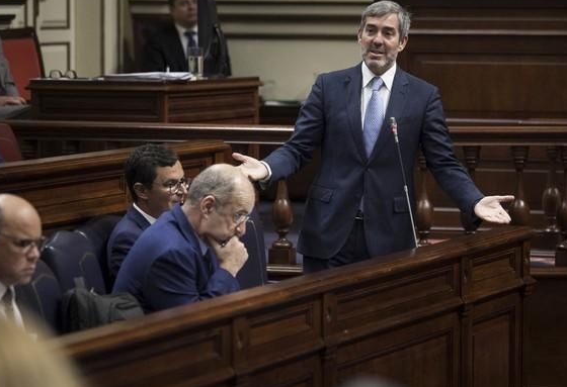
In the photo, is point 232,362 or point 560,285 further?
point 560,285

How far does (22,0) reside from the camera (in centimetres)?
1853

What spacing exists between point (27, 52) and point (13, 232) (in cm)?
1101

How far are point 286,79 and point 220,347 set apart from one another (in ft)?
43.8

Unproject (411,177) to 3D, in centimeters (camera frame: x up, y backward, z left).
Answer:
(5, -939, -41)

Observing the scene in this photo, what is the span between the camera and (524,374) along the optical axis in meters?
10.3

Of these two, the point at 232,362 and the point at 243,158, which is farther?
the point at 243,158

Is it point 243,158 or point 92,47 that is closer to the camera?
point 243,158

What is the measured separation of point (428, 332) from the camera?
904cm

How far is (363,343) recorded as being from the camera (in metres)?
8.35

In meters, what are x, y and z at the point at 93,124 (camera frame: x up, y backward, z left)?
(0.29, -12.35, 0.81)

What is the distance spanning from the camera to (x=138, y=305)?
7.61 metres

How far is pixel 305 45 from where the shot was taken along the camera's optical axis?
20443mm

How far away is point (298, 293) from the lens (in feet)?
25.1

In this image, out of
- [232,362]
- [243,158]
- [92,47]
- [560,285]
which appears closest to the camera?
[232,362]

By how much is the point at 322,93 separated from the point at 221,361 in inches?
89.4

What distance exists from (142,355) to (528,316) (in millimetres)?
5856

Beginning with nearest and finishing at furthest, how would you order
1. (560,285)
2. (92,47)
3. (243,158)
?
1. (243,158)
2. (560,285)
3. (92,47)

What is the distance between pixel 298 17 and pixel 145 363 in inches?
548

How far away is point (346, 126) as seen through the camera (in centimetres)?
923

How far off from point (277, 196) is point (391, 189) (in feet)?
9.59

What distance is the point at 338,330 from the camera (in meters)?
8.11

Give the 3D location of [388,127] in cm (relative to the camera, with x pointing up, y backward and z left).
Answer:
(21, -923, -33)
